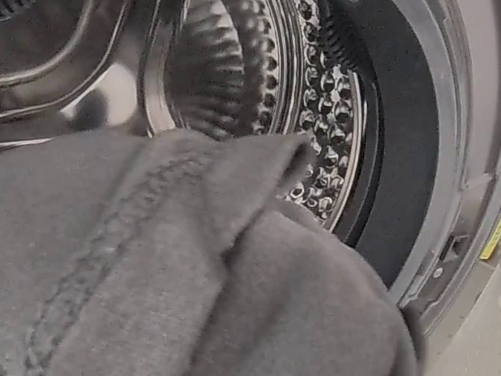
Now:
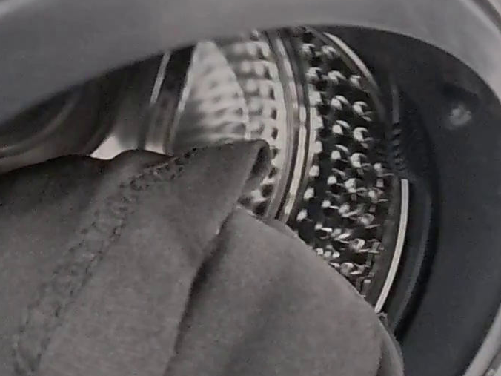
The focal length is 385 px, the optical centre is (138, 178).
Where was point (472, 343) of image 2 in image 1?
[418, 211]
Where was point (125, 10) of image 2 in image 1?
out of view
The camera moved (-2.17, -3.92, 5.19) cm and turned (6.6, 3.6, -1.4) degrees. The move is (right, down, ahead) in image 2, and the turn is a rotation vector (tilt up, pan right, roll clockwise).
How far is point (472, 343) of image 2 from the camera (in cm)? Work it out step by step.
Same point in image 1: (418, 211)
Lens distortion: too large to triangulate
Depth ≈ 15.1 cm
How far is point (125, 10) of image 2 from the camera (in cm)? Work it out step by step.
Same point in image 1: out of view, so can't triangulate
Depth ≈ 5.0 cm
